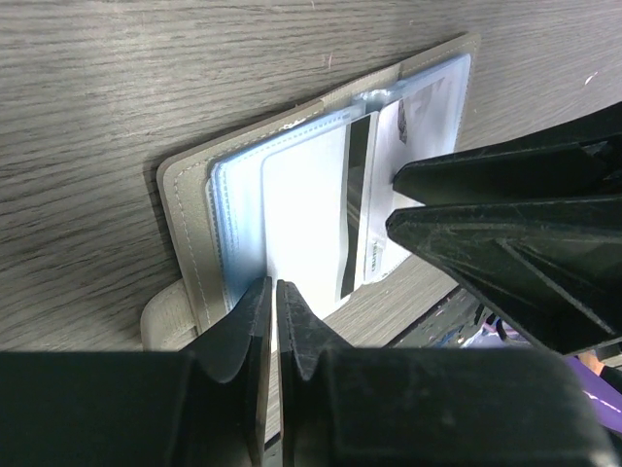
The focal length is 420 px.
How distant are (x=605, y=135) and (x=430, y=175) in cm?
5.8

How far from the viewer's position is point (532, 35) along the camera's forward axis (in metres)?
0.24

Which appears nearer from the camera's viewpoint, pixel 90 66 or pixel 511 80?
pixel 90 66

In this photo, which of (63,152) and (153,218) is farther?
(153,218)

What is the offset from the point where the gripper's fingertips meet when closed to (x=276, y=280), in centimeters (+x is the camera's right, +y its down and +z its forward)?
(0.2, -0.1, 0.6)

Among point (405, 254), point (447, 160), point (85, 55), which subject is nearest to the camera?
point (85, 55)

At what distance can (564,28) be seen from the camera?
274 millimetres

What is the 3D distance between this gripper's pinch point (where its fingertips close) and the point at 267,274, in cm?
0.4

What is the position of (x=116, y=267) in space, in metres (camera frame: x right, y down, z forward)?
(-0.053, 0.009, 0.109)

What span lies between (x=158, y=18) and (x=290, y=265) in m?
0.09

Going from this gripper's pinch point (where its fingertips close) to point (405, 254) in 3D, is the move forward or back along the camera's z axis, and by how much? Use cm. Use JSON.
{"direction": "forward", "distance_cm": 7.4}

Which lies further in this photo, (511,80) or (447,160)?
(511,80)

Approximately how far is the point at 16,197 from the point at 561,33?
1.030 ft

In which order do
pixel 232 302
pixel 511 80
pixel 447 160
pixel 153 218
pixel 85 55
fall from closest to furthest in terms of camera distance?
pixel 85 55, pixel 153 218, pixel 232 302, pixel 447 160, pixel 511 80

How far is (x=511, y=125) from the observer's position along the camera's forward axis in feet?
0.93

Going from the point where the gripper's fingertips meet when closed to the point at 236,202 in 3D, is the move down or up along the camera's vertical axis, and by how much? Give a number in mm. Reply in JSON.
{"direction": "up", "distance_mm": 28}

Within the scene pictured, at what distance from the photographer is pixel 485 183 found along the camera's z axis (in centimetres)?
16.9

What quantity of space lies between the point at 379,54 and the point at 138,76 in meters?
0.09

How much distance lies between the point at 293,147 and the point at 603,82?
16.04 inches

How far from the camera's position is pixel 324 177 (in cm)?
14.9

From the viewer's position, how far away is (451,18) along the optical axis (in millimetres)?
175

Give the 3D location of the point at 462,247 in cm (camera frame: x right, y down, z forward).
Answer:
(5.2, 0.5, 14.9)

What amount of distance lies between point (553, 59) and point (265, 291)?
0.26 metres

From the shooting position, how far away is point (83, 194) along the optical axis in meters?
0.09

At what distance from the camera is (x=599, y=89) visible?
41.1cm

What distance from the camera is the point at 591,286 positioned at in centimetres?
14.8

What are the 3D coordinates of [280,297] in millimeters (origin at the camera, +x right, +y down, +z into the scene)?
(-10, 19, 128)
